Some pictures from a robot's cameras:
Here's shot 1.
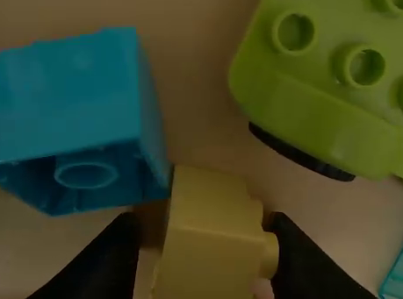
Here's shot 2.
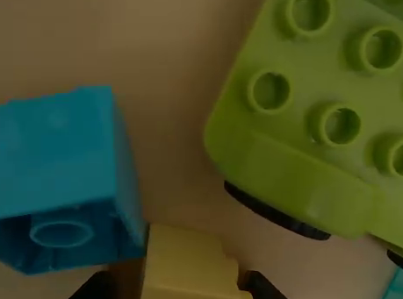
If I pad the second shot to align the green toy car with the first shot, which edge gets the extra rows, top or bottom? Bottom.
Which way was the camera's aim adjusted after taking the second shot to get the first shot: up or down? Down.
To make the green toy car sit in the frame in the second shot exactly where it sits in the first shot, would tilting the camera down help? Yes.
